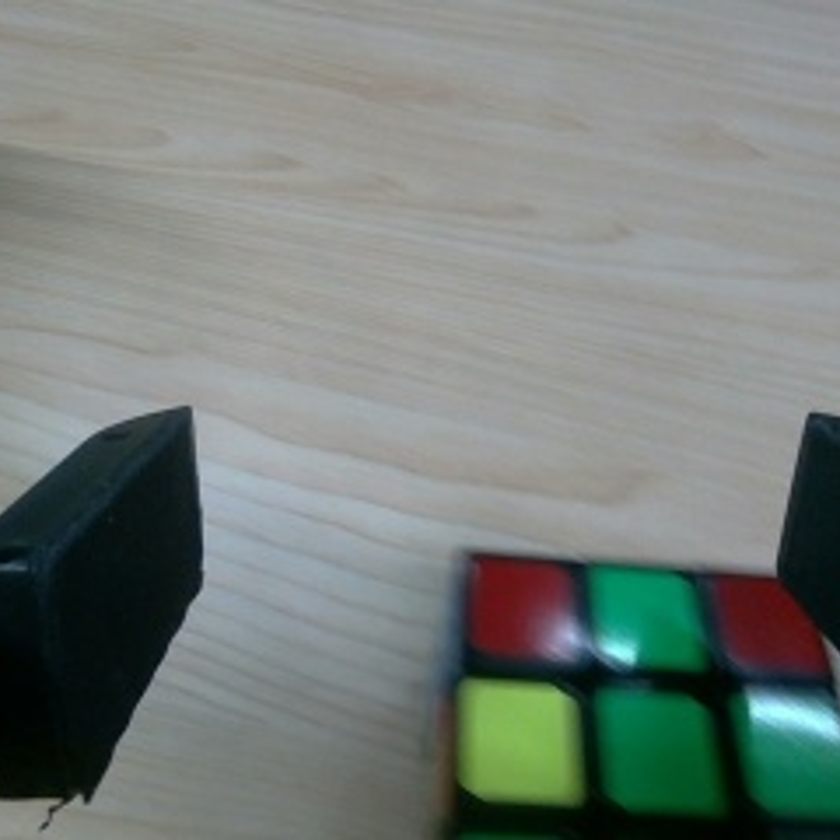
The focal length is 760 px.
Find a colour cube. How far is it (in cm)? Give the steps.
Position in the image: (645, 722)
Endpoints: (449, 696), (834, 696)
Size in the image = 834 − 449 = 385 px
Real size ≈ 5.4 cm
Distance = focal length × real size ÷ size in the image = 760 × 5.4 ÷ 385 = 10.7 cm
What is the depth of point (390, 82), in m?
0.30
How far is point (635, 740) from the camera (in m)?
0.10
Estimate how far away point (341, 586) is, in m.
0.17
